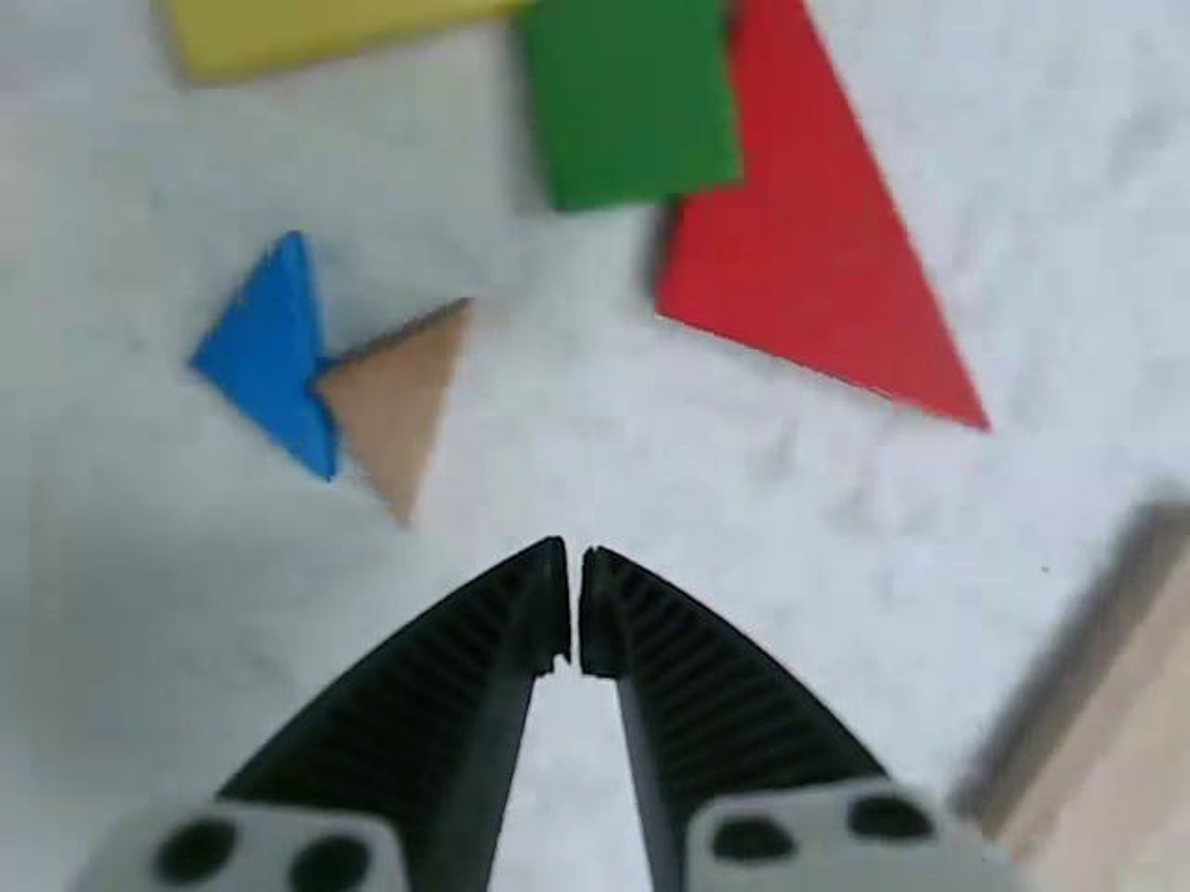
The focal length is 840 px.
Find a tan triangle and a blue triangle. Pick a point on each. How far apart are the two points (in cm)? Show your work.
Tan triangle: at (395, 398), depth ≈ 17.6 cm
Blue triangle: at (276, 363), depth ≈ 17.2 cm
Offset across the image ≈ 2.4 cm
Depth offset = 17.6 − 17.2 = 0.4 cm
Total distance = √(offset across the image² + depth offset²) = √(2.4² + 0.4²) = 2.4 cm
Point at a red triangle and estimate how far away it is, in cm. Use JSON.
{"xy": [800, 244], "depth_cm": 17.2}
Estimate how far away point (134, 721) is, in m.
0.20
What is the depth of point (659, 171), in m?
0.16
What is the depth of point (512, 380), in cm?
18.3
